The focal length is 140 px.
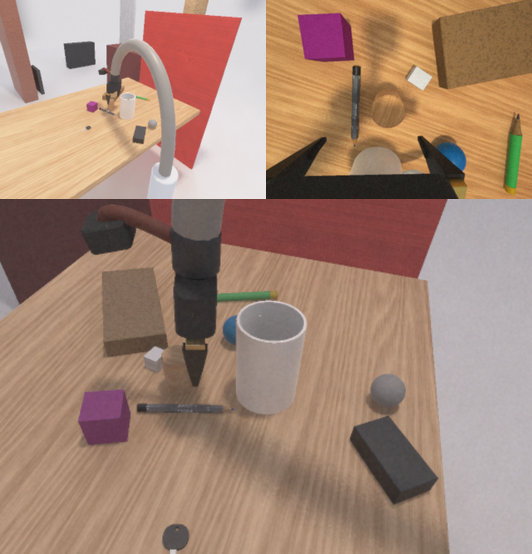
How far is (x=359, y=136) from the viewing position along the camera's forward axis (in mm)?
203

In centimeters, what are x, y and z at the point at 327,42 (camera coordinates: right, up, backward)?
(-7.3, 5.8, -13.6)

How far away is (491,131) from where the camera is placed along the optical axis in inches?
8.69

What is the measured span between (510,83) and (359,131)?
0.229 meters

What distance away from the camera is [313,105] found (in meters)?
0.187

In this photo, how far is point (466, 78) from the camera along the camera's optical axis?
0.171 metres

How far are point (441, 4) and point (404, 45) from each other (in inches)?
2.66

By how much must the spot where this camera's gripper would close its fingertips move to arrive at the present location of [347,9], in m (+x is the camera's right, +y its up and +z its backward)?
(-0.038, 0.152, -0.032)

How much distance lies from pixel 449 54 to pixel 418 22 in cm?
6.0

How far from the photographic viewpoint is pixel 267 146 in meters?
0.192

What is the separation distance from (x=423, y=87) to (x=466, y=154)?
0.449 ft

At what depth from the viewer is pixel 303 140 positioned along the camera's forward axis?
7.72 inches

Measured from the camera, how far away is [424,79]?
17.5 cm

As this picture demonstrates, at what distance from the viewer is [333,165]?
0.208 m

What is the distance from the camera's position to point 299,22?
0.425 ft

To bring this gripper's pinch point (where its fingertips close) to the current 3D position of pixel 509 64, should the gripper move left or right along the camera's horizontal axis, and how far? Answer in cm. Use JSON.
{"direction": "right", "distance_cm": 15.7}

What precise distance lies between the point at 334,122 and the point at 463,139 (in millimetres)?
197

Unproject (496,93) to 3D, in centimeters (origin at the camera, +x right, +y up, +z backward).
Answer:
(14.1, 0.8, -20.9)

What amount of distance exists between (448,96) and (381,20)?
0.138m

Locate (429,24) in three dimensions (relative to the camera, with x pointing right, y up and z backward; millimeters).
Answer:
(39, 97, -182)
